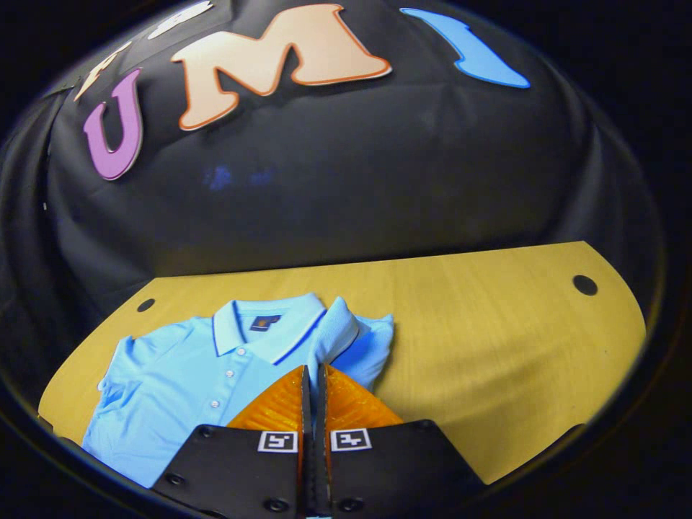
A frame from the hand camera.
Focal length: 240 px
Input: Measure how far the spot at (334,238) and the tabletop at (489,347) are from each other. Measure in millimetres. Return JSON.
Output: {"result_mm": 297}
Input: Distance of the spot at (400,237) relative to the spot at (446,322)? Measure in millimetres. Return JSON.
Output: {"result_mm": 183}
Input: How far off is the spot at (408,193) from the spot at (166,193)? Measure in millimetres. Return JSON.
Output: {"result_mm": 446}
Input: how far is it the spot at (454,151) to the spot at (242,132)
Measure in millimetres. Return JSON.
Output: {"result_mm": 327}
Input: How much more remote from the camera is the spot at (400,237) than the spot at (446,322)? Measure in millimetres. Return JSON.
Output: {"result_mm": 132}
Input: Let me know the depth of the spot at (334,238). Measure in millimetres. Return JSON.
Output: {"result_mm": 386}
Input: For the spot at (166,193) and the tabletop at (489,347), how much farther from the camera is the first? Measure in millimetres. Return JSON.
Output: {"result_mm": 139}
